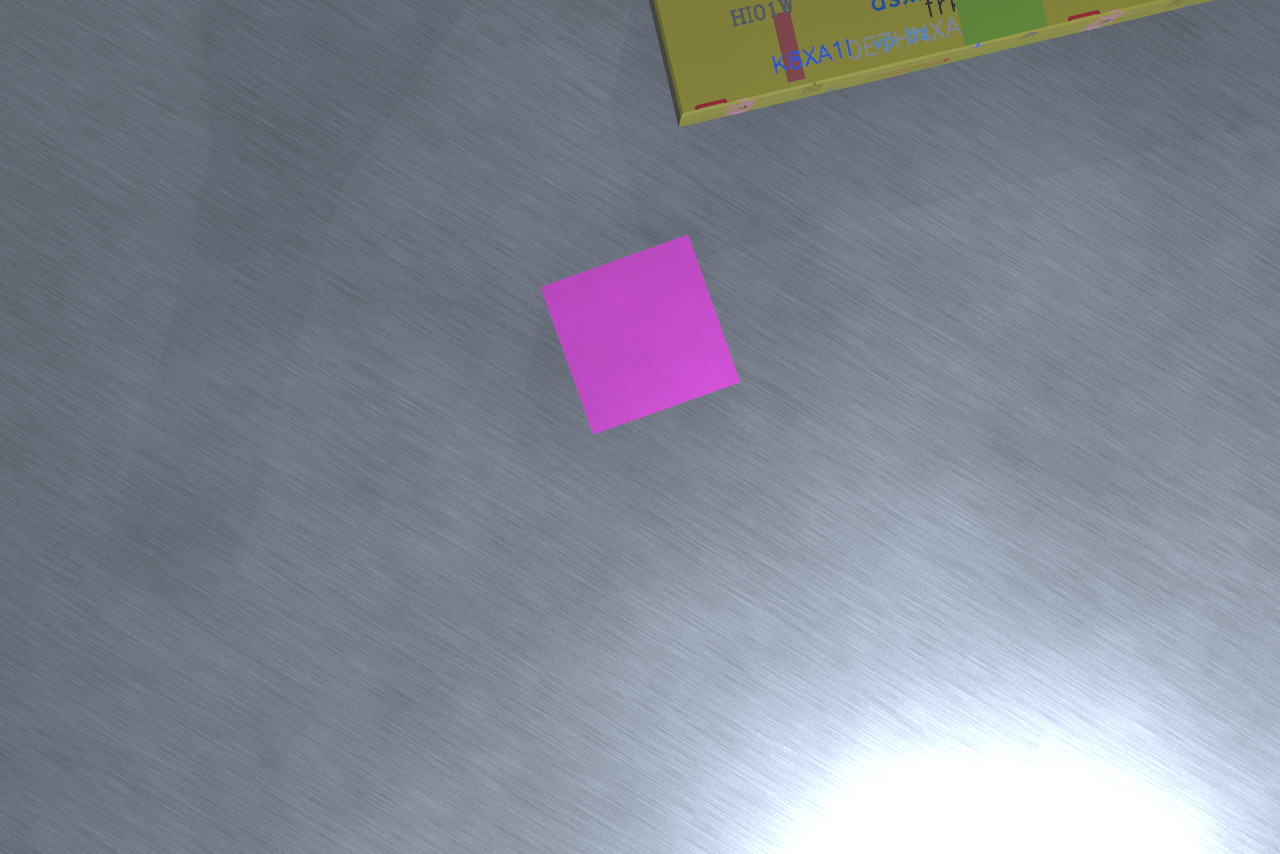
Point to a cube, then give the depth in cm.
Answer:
(640,334), 60.5 cm

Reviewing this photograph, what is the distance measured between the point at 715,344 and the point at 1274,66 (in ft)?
0.60

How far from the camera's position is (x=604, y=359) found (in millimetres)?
606

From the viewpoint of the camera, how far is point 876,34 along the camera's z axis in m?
0.61

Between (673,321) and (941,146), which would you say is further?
(941,146)

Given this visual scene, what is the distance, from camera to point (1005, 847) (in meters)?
0.65

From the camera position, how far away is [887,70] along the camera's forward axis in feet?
2.03

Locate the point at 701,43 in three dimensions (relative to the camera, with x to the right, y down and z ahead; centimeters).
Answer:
(1.6, -10.3, 61.0)

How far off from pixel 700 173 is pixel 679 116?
0.03 meters

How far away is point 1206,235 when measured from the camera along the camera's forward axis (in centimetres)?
64.6

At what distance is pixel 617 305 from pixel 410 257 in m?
0.07

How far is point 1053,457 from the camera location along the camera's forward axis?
0.65 metres

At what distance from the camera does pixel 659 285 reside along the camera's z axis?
605 millimetres

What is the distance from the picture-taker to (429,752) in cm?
65.2

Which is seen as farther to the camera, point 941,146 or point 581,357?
point 941,146

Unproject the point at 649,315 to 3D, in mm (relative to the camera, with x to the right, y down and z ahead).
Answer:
(3, -30, 605)

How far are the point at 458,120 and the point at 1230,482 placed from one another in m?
0.24
